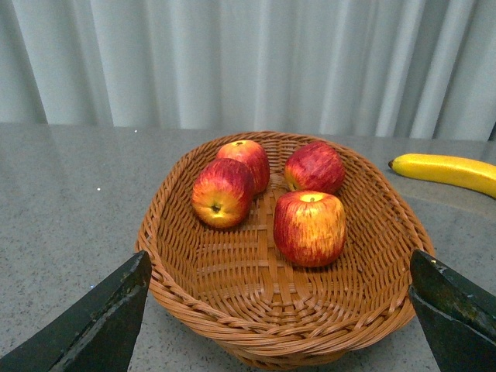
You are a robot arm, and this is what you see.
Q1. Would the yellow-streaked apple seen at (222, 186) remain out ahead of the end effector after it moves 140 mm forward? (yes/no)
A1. Yes.

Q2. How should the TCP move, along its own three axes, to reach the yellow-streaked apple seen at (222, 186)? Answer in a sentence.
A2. It's 33 mm left, 82 mm down and 193 mm forward in the gripper's frame.

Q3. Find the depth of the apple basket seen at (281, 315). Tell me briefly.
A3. 247 mm.

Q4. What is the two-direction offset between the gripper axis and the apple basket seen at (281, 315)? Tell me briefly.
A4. Shift 18 mm right and 141 mm down.

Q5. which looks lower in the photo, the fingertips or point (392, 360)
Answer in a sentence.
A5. Point (392, 360) is lower in the photo.

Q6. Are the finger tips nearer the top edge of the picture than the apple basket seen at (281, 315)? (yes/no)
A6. Yes.

